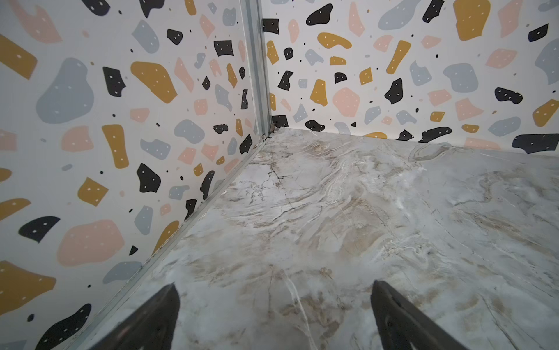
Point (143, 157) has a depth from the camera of 27.1 centimetres.
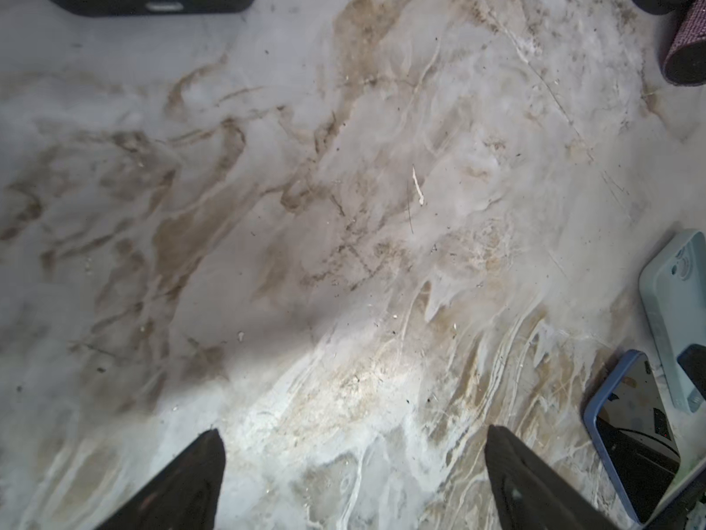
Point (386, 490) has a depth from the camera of 16.0 centimetres.
